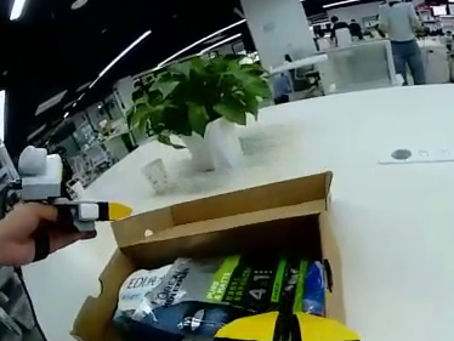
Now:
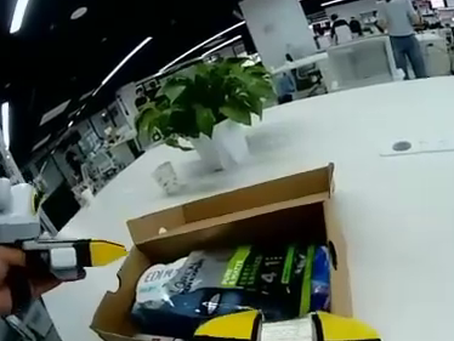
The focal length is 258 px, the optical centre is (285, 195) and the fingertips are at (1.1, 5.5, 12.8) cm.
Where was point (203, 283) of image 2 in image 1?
[187, 295]
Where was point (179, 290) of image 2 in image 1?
[161, 302]
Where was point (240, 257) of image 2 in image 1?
[228, 269]
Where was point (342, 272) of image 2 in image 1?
[337, 292]
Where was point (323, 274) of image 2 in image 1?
[316, 293]
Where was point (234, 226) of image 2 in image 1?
[224, 233]
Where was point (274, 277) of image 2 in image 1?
[263, 293]
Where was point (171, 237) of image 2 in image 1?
[156, 242]
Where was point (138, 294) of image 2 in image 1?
[121, 301]
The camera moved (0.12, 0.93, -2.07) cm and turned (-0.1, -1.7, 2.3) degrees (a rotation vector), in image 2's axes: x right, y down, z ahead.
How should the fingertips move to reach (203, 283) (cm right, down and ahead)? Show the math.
Match in image 1: (187, 295)
Lens distortion: too large to triangulate
Depth by eye ≈ 24.5 cm
Right of the camera ≈ -8.4 cm
Down from the camera ≈ 9.1 cm
Offset = (right, down, depth) − fingertips = (-8.4, 9.1, 24.5) − (1.1, 5.5, 12.8) = (-9.5, 3.6, 11.7) cm
Would closing now pinch that exact spot? no
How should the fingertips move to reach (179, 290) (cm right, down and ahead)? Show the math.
Match in image 1: (161, 302)
Lens distortion: too large to triangulate
Depth by eye ≈ 24.1 cm
Right of the camera ≈ -11.1 cm
Down from the camera ≈ 10.1 cm
Offset = (right, down, depth) − fingertips = (-11.1, 10.1, 24.1) − (1.1, 5.5, 12.8) = (-12.2, 4.6, 11.3) cm
Would closing now pinch that exact spot? no
